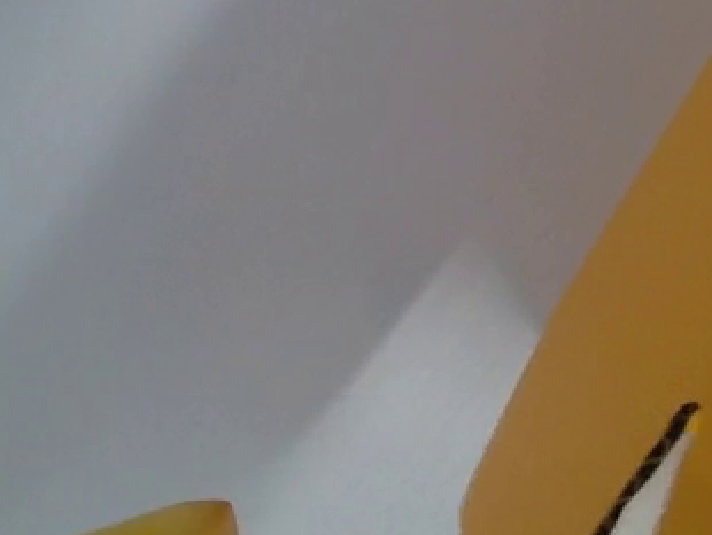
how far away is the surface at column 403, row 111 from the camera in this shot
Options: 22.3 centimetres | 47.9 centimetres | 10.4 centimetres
22.3 centimetres
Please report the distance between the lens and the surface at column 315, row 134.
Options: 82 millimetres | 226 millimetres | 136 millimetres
226 millimetres
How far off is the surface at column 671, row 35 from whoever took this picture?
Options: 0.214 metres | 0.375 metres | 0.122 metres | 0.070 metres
0.214 metres
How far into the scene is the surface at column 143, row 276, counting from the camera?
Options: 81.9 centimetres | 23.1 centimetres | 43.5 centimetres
23.1 centimetres
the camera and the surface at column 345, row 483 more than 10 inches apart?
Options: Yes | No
No
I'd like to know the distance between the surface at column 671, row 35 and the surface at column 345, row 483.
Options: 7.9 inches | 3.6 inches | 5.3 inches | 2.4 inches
5.3 inches
